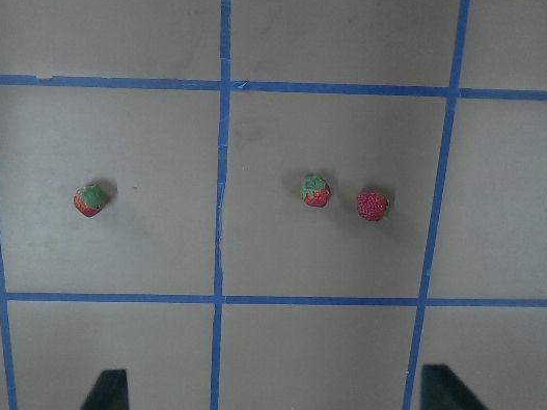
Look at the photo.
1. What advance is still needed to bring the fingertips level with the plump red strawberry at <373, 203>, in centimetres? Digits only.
34.8
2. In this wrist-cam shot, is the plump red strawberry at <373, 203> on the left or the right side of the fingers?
right
